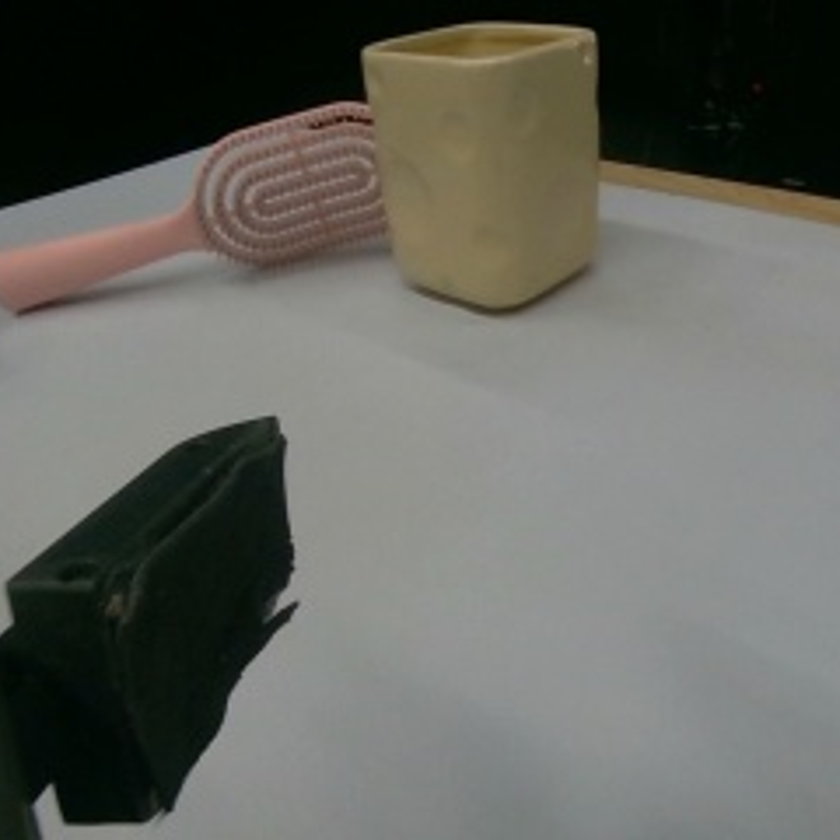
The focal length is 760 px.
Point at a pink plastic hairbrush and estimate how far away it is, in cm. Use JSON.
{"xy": [285, 201], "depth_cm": 39.3}
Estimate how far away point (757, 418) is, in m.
0.275
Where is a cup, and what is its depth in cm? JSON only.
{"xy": [481, 85], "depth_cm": 29.0}
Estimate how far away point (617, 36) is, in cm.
153.0
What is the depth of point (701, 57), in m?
1.752
